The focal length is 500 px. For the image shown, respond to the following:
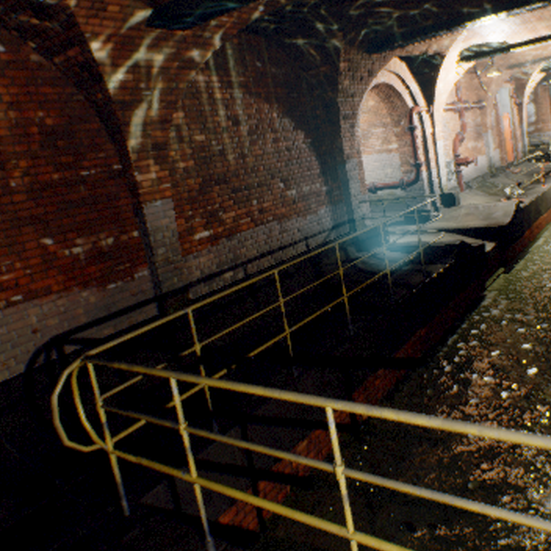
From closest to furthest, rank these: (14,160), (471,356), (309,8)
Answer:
1. (14,160)
2. (309,8)
3. (471,356)

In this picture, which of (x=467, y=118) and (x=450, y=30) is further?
(x=467, y=118)

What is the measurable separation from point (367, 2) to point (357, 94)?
2872 millimetres

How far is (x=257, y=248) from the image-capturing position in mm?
8793

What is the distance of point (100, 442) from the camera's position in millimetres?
4344

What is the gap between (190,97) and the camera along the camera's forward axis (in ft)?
25.1

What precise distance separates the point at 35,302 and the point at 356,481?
15.2ft

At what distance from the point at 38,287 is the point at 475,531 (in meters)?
8.25

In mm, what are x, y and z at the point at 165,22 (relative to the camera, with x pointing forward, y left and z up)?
(5703, 1249, 2944)

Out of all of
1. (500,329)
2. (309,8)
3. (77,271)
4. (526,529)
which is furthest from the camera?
(500,329)

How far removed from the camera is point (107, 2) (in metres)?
5.23

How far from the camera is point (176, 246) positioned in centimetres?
732

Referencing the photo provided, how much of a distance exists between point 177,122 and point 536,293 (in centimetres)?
1206

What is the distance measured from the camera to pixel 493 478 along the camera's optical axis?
1021cm

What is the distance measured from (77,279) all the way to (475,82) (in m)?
15.6

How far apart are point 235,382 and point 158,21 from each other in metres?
4.50

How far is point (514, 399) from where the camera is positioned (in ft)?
39.8

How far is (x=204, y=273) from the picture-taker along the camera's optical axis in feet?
26.1

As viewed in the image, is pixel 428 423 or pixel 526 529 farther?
pixel 526 529

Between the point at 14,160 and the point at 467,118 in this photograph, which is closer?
the point at 14,160

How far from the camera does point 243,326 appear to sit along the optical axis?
301 inches

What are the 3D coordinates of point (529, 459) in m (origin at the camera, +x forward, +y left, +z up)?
(10.75, -5.57, -3.94)

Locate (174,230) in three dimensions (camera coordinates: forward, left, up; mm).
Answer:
(7282, 1367, 677)
